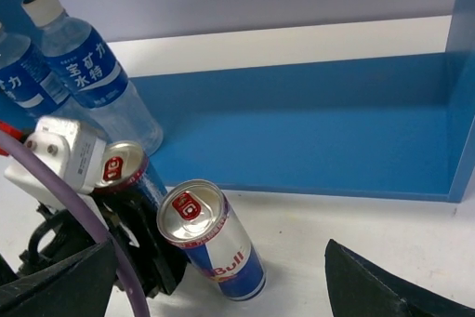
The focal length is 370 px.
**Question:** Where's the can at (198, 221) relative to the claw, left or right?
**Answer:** left

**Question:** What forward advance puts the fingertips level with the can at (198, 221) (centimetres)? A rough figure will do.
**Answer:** 7 centimetres more.

